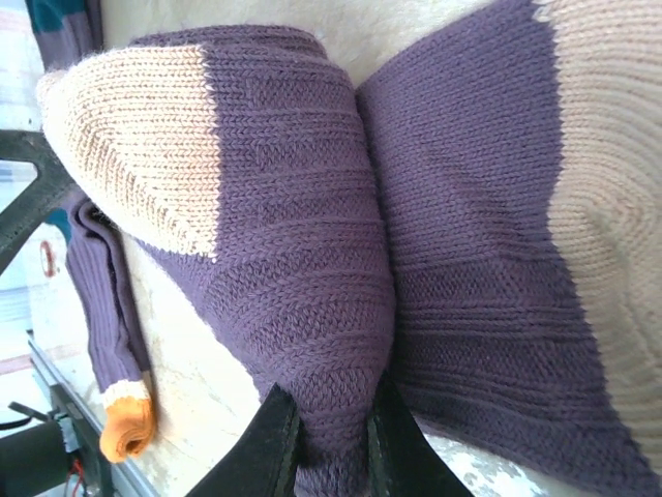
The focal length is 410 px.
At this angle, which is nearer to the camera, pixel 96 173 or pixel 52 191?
pixel 96 173

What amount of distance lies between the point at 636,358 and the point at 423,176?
0.054m

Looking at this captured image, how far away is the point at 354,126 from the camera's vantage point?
0.095 meters

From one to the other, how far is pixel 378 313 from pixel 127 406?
23.5 cm

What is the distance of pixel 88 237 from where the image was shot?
0.848ft

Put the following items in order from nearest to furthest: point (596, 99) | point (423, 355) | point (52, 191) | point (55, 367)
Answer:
point (596, 99) → point (423, 355) → point (52, 191) → point (55, 367)

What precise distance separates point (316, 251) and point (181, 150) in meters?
0.033

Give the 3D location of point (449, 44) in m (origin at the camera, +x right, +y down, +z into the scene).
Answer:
(0.026, -0.043, 0.087)

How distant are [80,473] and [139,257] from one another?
0.935 feet

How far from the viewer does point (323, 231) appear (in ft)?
0.276

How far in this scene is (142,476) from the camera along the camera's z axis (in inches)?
11.45

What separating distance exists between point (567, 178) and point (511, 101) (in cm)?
1.9

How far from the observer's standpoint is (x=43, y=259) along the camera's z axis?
473 mm

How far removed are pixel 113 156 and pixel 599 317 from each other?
98mm

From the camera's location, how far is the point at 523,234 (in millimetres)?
84

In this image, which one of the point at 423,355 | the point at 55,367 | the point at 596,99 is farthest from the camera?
the point at 55,367

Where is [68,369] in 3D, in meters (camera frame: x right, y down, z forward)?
(-0.285, 0.135, 0.442)

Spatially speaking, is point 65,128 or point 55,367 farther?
point 55,367

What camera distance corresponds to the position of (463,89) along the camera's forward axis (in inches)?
3.44

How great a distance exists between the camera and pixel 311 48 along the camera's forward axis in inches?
3.67

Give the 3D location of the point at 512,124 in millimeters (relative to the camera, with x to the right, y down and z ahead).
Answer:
(38, -25, 83)

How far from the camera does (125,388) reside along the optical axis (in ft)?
0.852
